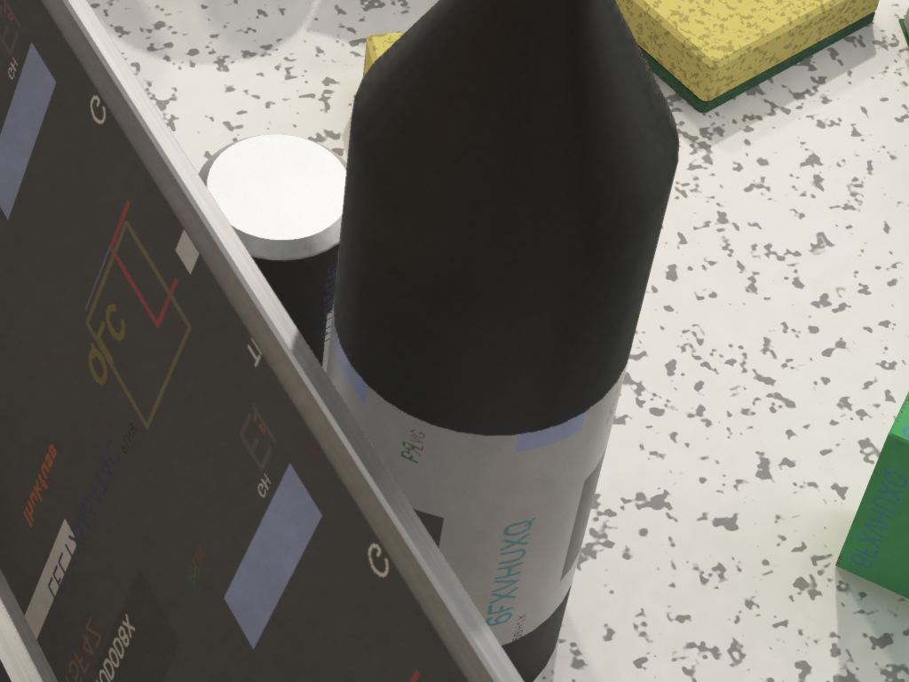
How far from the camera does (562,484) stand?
69.8 cm

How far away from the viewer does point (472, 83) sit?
1.941ft

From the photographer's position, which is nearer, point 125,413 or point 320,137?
point 125,413

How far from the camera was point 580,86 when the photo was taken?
59.1cm

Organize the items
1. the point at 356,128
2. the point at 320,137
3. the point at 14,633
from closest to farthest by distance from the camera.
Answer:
the point at 356,128 → the point at 14,633 → the point at 320,137

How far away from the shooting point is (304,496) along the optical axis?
62.9 centimetres

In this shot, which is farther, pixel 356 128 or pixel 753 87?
pixel 753 87

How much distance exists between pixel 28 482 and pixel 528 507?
6.60 inches

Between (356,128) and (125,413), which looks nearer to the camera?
(356,128)

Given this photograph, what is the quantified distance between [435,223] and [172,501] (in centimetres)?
13.3

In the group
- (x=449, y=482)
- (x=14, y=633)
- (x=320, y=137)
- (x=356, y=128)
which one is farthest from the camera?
(x=320, y=137)

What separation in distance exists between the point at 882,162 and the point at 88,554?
399mm

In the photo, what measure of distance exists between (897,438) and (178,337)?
250mm

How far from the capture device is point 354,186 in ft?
2.07

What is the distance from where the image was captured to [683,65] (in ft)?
3.18

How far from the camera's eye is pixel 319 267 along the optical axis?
741 millimetres

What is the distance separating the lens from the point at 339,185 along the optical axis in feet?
2.45

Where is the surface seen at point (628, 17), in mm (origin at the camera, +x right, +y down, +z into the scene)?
(72, -134, 984)

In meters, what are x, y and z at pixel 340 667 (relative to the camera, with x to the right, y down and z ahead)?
(-0.030, 0.086, 0.624)

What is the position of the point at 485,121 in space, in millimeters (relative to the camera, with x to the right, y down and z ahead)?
(8, -55, 593)

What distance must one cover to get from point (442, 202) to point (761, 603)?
0.28m

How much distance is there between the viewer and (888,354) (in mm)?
904
